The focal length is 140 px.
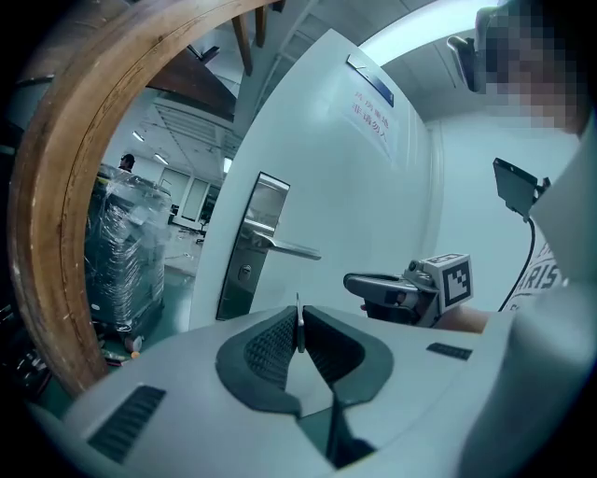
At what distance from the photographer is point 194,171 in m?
3.59

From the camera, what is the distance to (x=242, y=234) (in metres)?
0.27

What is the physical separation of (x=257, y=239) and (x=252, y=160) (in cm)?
16.3

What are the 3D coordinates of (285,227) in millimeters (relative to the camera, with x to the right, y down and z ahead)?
(-28, -27, 306)

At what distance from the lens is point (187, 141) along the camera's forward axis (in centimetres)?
223.3

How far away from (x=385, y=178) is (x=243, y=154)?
45.9 centimetres

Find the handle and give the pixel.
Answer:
[284, 246]

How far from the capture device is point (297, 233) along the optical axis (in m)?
0.32

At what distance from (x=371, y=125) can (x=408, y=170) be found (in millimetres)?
275

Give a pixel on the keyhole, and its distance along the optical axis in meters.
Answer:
(243, 272), 0.276 meters

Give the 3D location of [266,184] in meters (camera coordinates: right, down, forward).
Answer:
(-0.066, -0.112, 0.270)

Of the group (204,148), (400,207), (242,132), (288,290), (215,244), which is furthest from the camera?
(204,148)

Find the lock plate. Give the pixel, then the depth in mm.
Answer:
(243, 252), 270 mm

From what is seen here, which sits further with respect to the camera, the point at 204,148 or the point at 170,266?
the point at 204,148

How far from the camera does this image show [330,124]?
1.036ft

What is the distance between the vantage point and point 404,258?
21.70 inches

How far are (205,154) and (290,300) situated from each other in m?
3.98

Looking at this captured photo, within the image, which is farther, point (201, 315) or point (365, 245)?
point (365, 245)

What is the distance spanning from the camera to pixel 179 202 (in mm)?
3632

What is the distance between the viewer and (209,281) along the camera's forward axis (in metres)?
0.25
